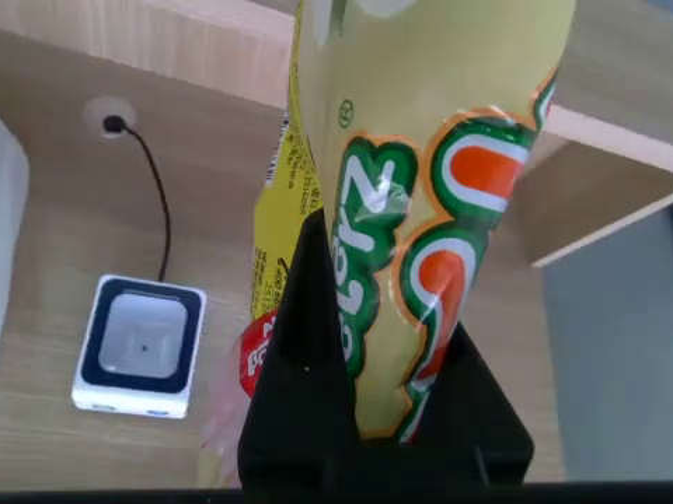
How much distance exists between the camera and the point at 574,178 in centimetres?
56.1

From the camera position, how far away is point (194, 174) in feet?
1.611

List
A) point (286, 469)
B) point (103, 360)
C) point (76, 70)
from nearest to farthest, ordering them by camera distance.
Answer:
point (286, 469), point (103, 360), point (76, 70)

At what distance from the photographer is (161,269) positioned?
449 mm

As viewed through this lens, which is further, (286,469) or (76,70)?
(76,70)

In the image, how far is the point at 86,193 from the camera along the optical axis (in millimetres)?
447

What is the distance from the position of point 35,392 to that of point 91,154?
0.238m

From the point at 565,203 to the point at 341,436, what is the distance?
578mm

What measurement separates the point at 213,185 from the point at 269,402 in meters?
0.453

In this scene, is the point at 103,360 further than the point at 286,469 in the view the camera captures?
Yes

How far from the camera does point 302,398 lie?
71 millimetres

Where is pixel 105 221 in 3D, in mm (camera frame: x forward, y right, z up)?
(446, -231, 30)

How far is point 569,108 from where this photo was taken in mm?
361

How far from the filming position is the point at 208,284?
0.465 m

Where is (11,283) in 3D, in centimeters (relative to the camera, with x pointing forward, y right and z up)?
(40.2, -29.8, -2.9)

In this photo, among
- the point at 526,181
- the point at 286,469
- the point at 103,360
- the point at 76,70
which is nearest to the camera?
the point at 286,469

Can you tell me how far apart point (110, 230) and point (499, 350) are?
0.458 m

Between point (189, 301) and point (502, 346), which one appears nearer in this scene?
point (189, 301)

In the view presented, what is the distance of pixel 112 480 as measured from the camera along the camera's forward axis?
0.373 m

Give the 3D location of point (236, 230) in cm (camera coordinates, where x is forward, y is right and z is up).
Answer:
(49.0, -10.8, 2.3)

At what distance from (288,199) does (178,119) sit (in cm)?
43.1

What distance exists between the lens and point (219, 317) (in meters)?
0.459

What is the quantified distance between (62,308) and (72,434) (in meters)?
0.112
